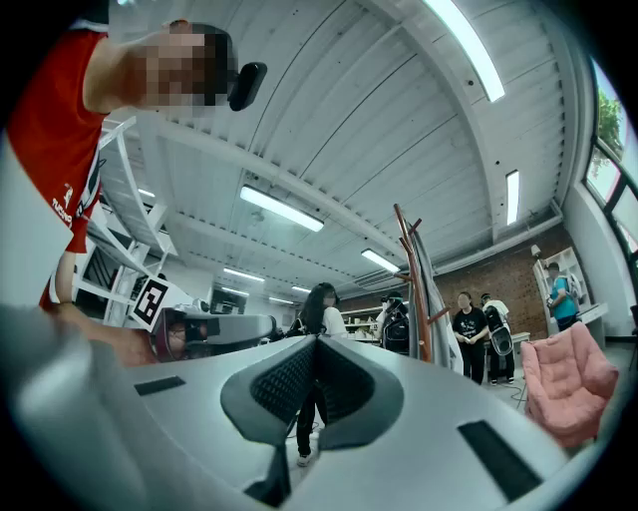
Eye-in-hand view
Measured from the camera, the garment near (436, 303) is 0.5 m away.
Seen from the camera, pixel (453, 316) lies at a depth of 2.7 m.
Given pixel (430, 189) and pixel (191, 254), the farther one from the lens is pixel (191, 254).
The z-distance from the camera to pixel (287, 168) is 1.7 m.
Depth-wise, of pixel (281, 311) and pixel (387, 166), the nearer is pixel (387, 166).
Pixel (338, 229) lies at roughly 2.7 m from the camera.
